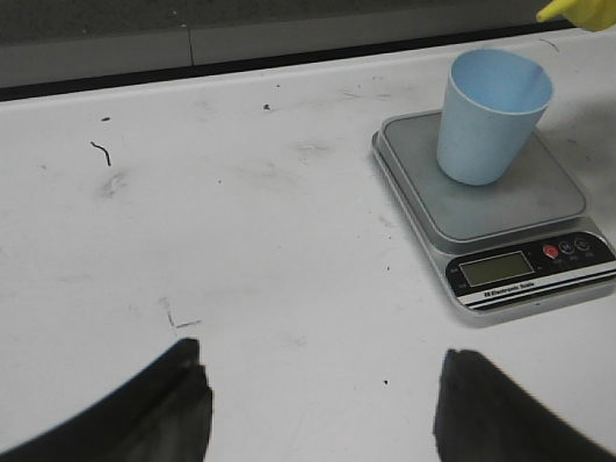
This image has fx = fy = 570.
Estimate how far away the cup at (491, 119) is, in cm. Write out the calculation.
Real size ≈ 10.0 cm
Edges: (475, 185), (508, 53)
Size in the image = sqrt((508 - 475)^2 + (185 - 53)^2) = 136 px
Distance = focal length * real size / size in the image = 570 * 10.0 / 136 = 41.9 cm
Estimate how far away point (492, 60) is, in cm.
43.3
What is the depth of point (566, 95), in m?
0.61
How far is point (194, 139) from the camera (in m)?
0.52
